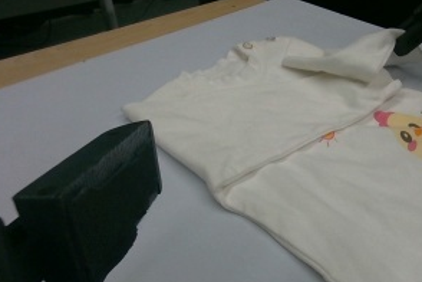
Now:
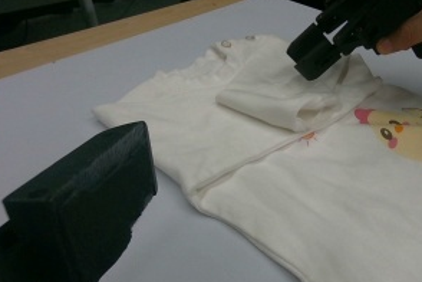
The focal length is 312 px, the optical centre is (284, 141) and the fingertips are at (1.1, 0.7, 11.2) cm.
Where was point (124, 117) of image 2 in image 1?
[151, 116]
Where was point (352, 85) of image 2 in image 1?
[371, 88]
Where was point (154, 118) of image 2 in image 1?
[179, 117]
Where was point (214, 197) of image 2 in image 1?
[239, 195]
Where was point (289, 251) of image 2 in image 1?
[312, 248]
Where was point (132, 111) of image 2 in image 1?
[159, 110]
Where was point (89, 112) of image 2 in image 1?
[118, 110]
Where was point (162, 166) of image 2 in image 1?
[188, 163]
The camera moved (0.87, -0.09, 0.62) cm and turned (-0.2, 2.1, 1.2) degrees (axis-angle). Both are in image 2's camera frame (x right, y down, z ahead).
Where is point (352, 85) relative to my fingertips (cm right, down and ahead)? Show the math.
Match in image 1: (371, 88)
Lens distortion: small
Without the rotation = (371, 88) rotated by (0.2, -2.1, -1.2) degrees = (358, 86)
Disparity in x = 358 - 352 = 6 px, too small to triangulate
Depth by eye ~ 33.6 cm
Right of the camera = (x - centre x) * depth / focal length = (352 - 284) * 33.6 / 312 = 7.3 cm
Down from the camera = (y - centre y) * depth / focal length = (85 - 141) * 33.6 / 312 = -6.0 cm
Offset = (right, down, depth) - fingertips = (7.3, -6.0, 33.6) - (1.1, 0.7, 11.2) = (6.2, -6.7, 22.4) cm
Would the fingertips close on that exact spot? no
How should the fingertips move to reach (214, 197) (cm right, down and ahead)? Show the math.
Match in image 1: (239, 195)
Lens distortion: small
Without the rotation = (239, 195) rotated by (0.2, -2.1, -1.2) degrees = (228, 195)
Disparity in x = 228 - 214 = 14 px
Pixels from centre = 228 - 284 = -56 px
Depth = (focal length * move right - pixels from centre * move ahead) / disparity = (312 * 0.87 - (-56) * 0.62) / 14 = (271.44 - (-34.72)) / 14 = 306.16 / 14 = 21.9 cm
Right of the camera = (x - centre x) * depth / focal length = (214 - 284) * 21.9 / 312 = -4.9 cm
Down from the camera = (y - centre y) * depth / focal length = (197 - 141) * 21.9 / 312 = 3.9 cm
Offset = (right, down, depth) - fingertips = (-4.9, 3.9, 21.9) - (1.1, 0.7, 11.2) = (-6.0, 3.2, 10.7) cm
Would the fingertips close on that exact spot? no
